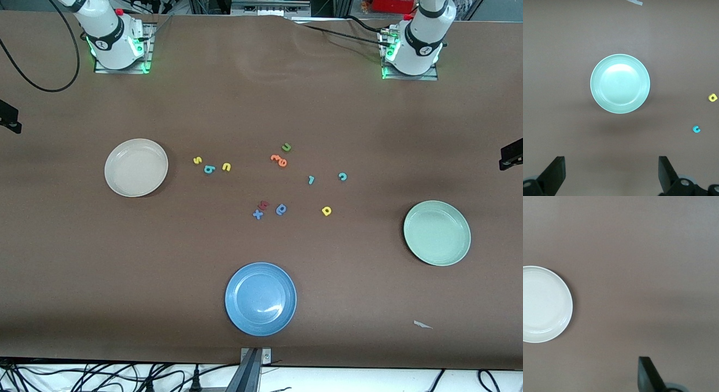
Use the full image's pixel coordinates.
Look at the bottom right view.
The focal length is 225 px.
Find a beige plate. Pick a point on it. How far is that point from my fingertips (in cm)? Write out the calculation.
Where the fingertips would meet: at (574, 361), depth ~ 16.4 cm
Beige plate: at (533, 303), depth ~ 57.6 cm
Ahead = object depth - fingertip depth = 57.6 - 16.4 = 41.2 cm
Right of the fingertips ~ -13.4 cm
Down from the fingertips ~ 0.1 cm
Straight-line distance = sqrt(ahead**2 + right**2 + down**2) = sqrt(41.2**2 + (-13.4)**2 + 0.1**2) = 43.3 cm
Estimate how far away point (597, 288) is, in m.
0.568
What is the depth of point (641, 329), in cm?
58.7
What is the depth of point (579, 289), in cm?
56.9
